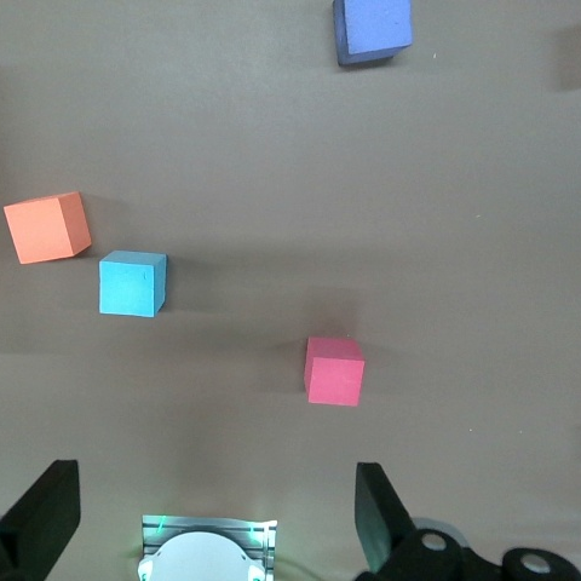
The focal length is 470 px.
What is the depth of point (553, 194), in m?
0.53
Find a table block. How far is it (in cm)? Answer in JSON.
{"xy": [335, 360], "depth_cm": 53.0}
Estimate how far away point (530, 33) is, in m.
0.48
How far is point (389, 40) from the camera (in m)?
0.43
